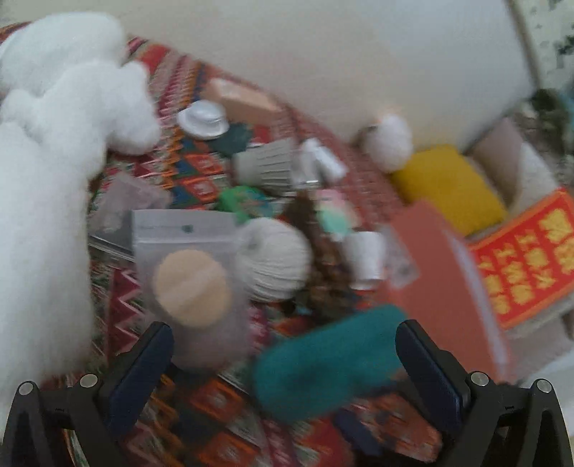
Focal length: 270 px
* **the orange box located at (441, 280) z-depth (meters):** 0.277
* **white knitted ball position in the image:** (276, 259)
